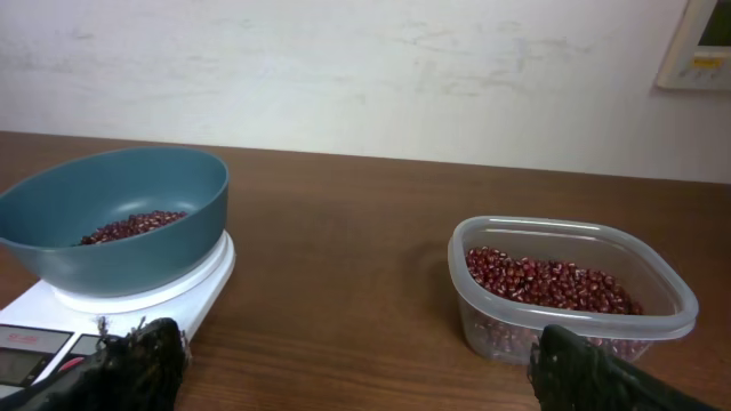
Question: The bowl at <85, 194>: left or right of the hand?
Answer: left

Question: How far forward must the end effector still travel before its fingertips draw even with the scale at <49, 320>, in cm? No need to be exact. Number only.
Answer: 15

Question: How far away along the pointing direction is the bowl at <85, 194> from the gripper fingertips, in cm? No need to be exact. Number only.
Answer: 24

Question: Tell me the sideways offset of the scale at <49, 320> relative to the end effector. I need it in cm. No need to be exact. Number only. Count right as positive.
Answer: -24

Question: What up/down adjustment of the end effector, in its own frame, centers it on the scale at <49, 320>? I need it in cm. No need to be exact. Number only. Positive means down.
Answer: 13

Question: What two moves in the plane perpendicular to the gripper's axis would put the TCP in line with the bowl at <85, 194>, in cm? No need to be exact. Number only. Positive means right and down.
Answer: (-26, 6)

